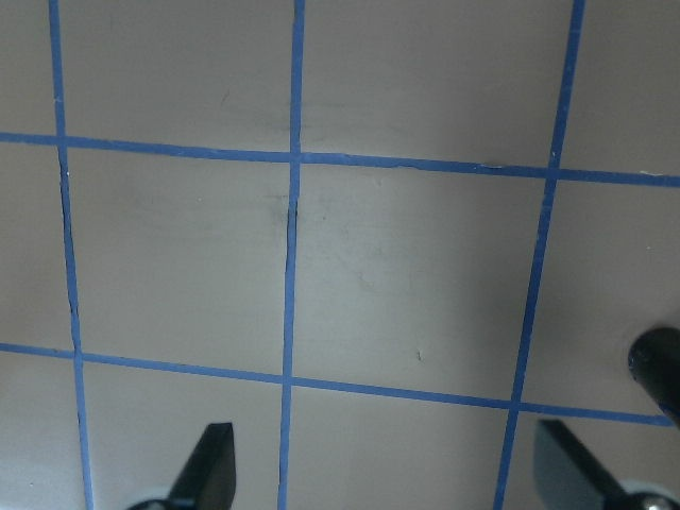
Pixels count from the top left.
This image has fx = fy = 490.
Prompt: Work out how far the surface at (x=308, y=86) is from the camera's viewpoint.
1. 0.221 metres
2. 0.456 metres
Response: 2

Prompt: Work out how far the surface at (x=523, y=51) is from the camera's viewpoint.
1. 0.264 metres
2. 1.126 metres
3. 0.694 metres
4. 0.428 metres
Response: 4

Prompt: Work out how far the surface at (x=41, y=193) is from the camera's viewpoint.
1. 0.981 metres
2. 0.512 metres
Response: 2

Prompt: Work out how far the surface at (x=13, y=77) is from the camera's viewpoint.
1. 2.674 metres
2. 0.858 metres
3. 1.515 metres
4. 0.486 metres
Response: 4

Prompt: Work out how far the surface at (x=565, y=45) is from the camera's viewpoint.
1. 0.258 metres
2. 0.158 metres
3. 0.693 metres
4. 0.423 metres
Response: 4

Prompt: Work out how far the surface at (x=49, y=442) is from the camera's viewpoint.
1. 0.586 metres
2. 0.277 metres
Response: 1

